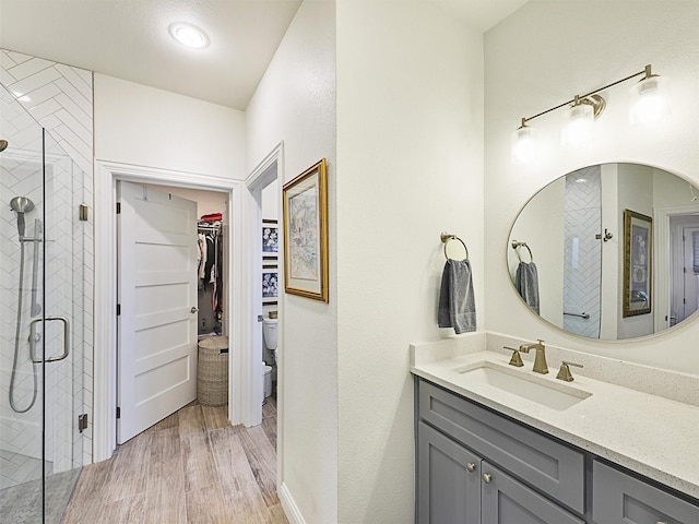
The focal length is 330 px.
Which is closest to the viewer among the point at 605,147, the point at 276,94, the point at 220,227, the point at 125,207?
the point at 605,147

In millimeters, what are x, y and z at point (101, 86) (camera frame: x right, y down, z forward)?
(-1751, -1235, 2303)

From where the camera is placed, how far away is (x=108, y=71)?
2.27 meters

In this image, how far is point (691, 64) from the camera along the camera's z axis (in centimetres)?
113

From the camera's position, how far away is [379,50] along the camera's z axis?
4.74 ft

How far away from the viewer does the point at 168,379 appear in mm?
2973

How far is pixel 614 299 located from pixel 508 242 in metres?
0.52

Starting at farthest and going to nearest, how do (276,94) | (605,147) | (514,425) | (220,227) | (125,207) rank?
1. (220,227)
2. (125,207)
3. (276,94)
4. (605,147)
5. (514,425)

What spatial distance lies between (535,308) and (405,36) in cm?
144

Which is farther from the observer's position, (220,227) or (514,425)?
(220,227)

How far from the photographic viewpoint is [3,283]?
1.63 metres

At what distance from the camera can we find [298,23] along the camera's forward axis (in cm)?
169

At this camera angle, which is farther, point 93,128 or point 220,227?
point 220,227

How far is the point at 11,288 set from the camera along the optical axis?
1.66 metres

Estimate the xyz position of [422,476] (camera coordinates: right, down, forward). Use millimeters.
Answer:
(328, 970, 1477)

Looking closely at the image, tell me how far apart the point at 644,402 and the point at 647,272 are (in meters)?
0.48

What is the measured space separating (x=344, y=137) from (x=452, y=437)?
4.27 ft

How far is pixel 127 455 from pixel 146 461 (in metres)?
0.19

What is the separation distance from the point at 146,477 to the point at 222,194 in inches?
135

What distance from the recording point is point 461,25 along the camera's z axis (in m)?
1.74

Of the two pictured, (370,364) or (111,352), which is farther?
(111,352)

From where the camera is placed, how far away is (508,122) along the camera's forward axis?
1.72m

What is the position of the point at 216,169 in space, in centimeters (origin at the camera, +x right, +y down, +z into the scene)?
(-111, -77, 273)
